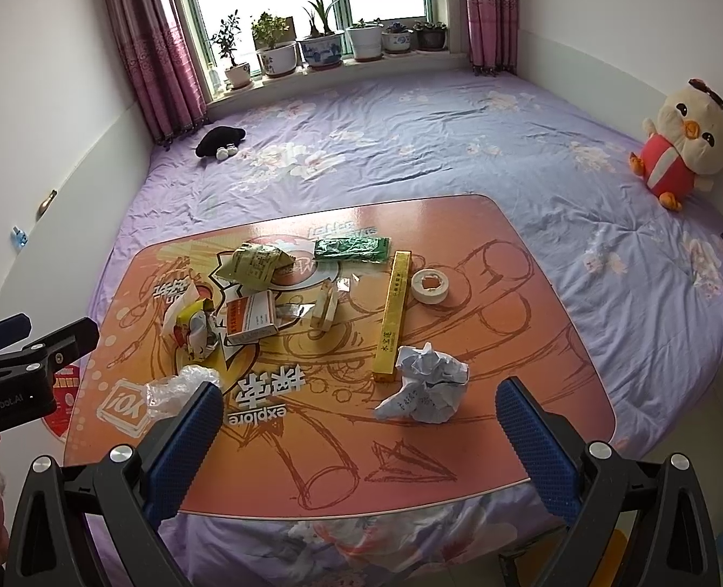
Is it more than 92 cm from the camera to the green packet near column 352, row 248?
no

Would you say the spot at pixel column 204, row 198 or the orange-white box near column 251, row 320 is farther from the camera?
the spot at pixel column 204, row 198

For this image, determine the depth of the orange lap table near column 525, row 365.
27.4 cm

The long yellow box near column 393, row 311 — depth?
31.5 cm

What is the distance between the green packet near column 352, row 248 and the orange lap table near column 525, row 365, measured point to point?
23.2 cm

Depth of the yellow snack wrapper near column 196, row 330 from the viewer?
30.6 cm

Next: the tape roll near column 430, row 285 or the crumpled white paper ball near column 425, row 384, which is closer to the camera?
the crumpled white paper ball

